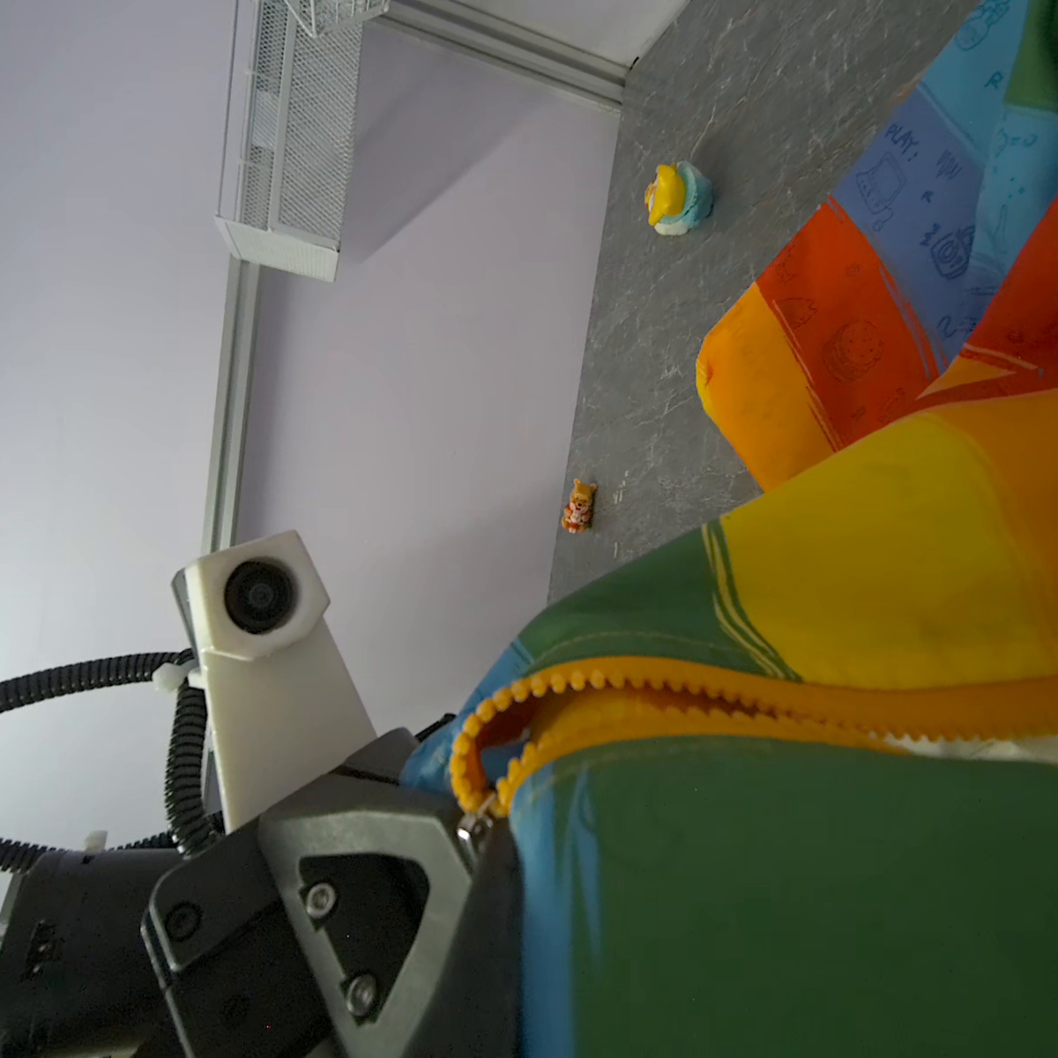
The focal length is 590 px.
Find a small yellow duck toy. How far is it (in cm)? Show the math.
Pixel: (679, 192)
Edges: (646, 204), (712, 192)
Apparent size = √((712 - 646)² + (204 - 192)²) = 67 px
True size ≈ 4.9 cm
Depth = focal length × true size / apparent size = 590 × 4.9 / 67 = 43.1 cm
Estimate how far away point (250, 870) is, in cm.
14.7
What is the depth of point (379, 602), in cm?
70.5
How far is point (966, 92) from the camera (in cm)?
25.6
